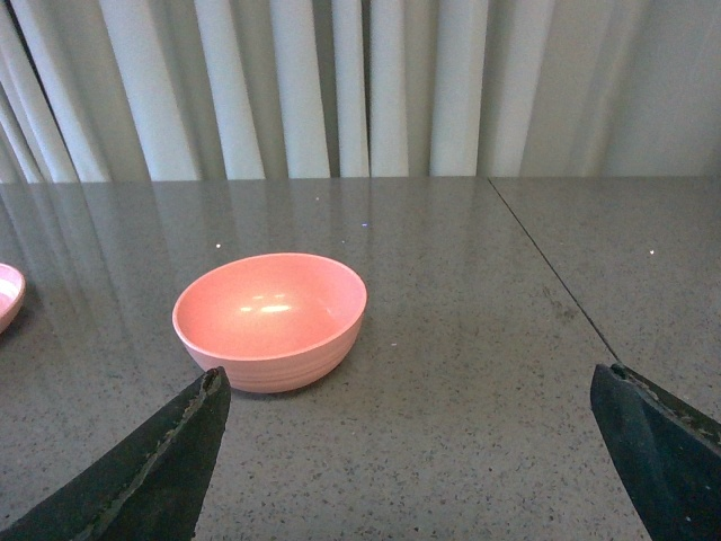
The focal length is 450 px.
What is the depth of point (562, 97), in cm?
67.9
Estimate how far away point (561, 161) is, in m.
0.734
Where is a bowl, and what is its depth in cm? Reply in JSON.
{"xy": [272, 321], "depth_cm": 38.0}
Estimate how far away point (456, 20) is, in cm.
60.6
